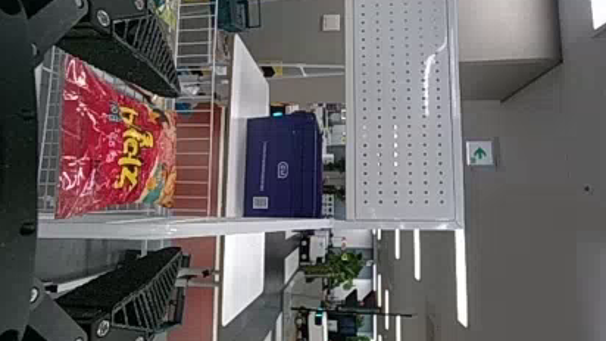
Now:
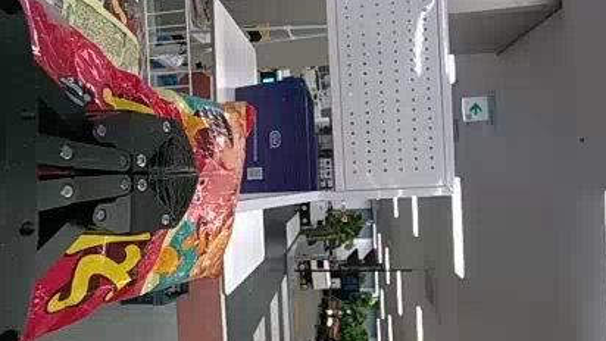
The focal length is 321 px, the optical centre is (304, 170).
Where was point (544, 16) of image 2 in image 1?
[547, 69]
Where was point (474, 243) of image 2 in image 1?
[478, 289]
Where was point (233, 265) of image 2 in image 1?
[231, 294]
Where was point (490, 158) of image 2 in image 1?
[494, 202]
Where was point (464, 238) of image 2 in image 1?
[467, 284]
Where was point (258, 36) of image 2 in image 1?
[271, 71]
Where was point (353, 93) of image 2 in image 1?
[367, 126]
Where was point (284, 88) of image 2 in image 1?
[293, 122]
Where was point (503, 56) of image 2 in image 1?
[507, 103]
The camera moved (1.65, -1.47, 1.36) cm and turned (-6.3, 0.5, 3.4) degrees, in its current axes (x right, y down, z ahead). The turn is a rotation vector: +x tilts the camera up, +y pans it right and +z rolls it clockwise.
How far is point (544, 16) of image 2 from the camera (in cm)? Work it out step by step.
Match in image 1: (547, 69)
Lens distortion: small
Corrected for the turn = (547, 69) rotated by (6.3, -0.5, -3.4) degrees = (546, 14)
Parallax in x = 546 - 544 = 2 px, too small to triangulate
Depth ≈ 214.7 cm
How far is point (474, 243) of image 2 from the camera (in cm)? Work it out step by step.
Match in image 1: (478, 289)
Lens distortion: small
Corrected for the turn = (478, 289) rotated by (6.3, -0.5, -3.4) degrees = (474, 240)
Parallax in y = 240 - 243 = -3 px, too small to triangulate
Depth ≈ 340.4 cm
